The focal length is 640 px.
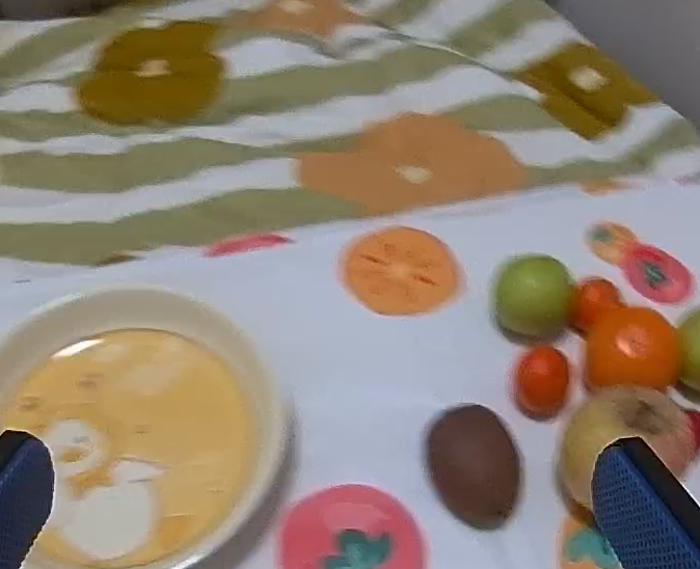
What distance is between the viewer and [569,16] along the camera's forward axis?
1.41 metres

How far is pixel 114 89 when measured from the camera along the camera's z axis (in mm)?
935

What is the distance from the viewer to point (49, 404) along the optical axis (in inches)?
14.12

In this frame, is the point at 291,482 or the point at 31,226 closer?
the point at 291,482

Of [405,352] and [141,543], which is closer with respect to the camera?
[141,543]

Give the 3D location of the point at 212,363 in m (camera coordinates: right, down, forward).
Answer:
(-0.083, 0.049, 0.382)

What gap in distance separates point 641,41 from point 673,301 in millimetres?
992

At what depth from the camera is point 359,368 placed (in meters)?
0.39

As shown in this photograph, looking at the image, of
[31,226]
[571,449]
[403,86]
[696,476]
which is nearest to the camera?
[571,449]

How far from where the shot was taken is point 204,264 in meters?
0.46

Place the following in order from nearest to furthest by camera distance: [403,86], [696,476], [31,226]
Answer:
[696,476] < [31,226] < [403,86]

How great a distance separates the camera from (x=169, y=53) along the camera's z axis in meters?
0.96

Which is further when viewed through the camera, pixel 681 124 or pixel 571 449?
pixel 681 124

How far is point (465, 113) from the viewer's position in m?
0.87

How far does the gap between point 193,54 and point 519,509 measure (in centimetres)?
85.4

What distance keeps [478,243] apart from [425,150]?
0.39 metres

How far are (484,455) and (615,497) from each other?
21.7cm

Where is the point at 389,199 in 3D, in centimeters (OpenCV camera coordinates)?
(4.9, -10.2, 76.9)

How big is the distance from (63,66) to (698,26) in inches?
46.08

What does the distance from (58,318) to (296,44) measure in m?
0.69

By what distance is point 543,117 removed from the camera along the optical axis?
0.88 meters

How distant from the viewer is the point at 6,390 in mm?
358

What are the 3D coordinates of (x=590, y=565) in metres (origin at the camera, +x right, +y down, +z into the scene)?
(0.128, 0.150, 0.300)
